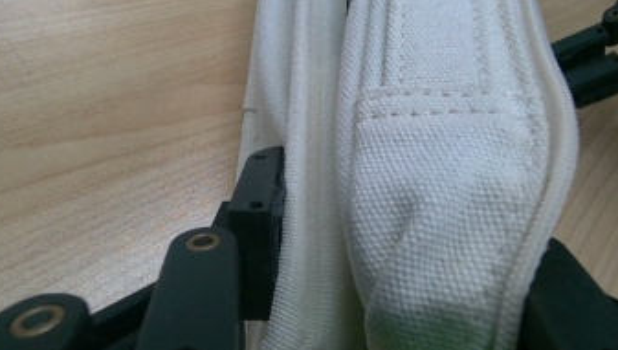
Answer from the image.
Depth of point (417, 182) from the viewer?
Maybe 3.0 in.
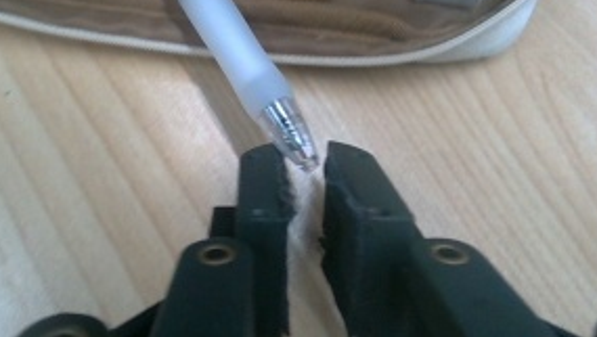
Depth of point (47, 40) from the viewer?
Maybe 4.9 in.
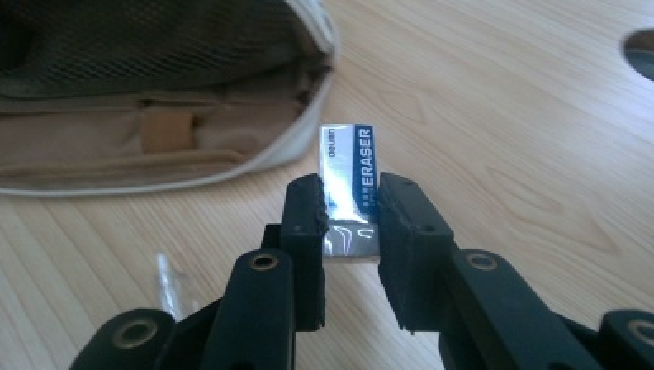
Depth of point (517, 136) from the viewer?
Maybe 7.2 in.
